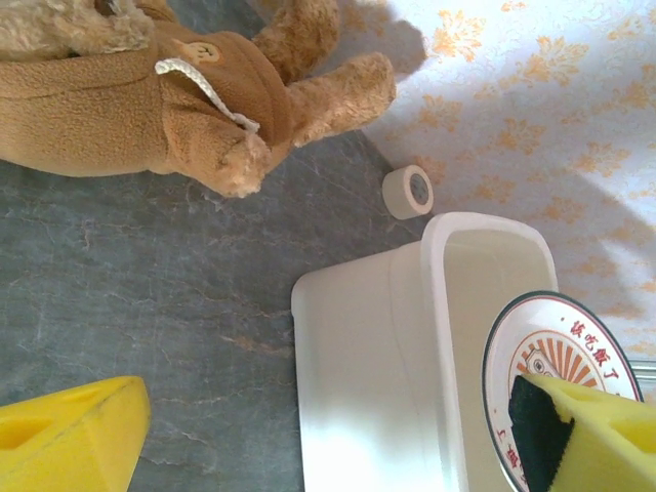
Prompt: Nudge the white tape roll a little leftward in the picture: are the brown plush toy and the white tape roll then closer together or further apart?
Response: Closer together.

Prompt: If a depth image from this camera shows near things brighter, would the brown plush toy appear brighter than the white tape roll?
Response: Yes.

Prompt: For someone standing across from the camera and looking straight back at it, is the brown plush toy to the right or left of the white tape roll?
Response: Right.

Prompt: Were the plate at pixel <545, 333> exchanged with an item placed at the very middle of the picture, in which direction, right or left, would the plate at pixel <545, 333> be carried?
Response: Left.

